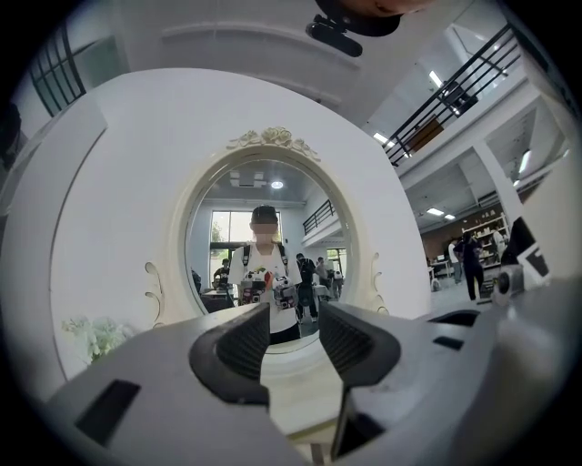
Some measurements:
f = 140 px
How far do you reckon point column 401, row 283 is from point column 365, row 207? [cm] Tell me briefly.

Around 32.0 centimeters, point to point.

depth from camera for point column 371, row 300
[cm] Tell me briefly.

Estimated at 34.8 centimeters.

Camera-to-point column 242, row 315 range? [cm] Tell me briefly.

Depth: 8.2 centimeters.

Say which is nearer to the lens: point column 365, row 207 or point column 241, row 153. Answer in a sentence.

It looks like point column 241, row 153 is nearer.

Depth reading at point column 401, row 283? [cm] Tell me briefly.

About 41.3 centimeters.

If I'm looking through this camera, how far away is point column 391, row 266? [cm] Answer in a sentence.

It's roughly 42.0 centimeters from the lens.

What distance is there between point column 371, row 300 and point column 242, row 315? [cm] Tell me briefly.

roughly 40.3 centimeters

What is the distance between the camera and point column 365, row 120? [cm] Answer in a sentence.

The camera is 319.1 centimeters from point column 365, row 120.

